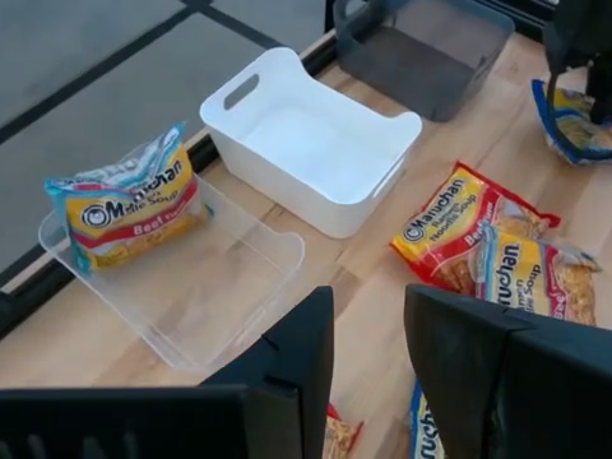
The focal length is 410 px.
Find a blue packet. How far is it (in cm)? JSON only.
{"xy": [599, 138], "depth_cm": 48.2}
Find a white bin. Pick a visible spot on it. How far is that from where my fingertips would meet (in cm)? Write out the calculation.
Where the fingertips would meet: pixel (368, 305), depth: about 11.0 cm
White bin: pixel (316, 151), depth: about 48.2 cm
Forward = object depth - fingertip depth = 48.2 - 11.0 = 37.2 cm
Right of the fingertips: about -2.6 cm
Down from the fingertips: about -11.5 cm
Distance = sqrt(forward^2 + right^2 + down^2) = sqrt(37.2^2 + (-2.6)^2 + (-11.5)^2) = 39.0 cm
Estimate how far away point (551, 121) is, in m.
0.479
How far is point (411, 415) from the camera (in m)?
0.340
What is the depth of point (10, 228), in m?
1.335
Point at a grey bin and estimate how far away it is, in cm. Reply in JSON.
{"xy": [421, 46], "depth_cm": 58.8}
